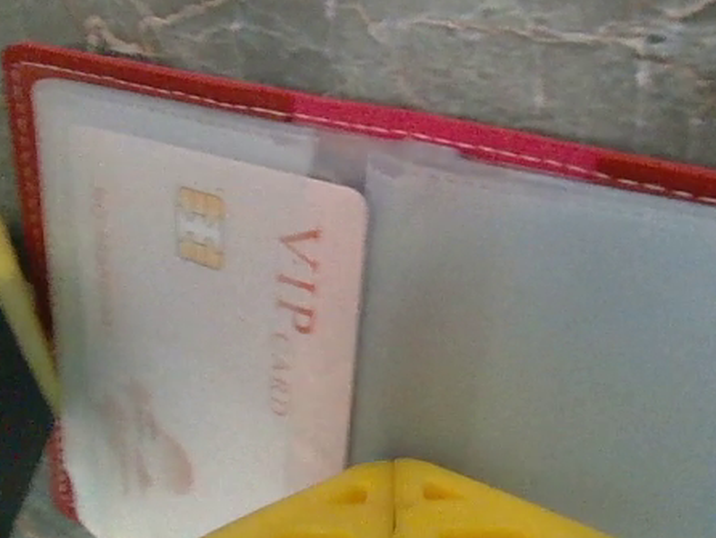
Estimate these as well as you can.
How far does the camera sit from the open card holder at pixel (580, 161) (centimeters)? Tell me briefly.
Close to 8 centimetres.
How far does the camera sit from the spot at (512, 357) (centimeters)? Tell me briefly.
Close to 9 centimetres.
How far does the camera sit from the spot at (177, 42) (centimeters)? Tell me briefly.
Close to 10 centimetres.
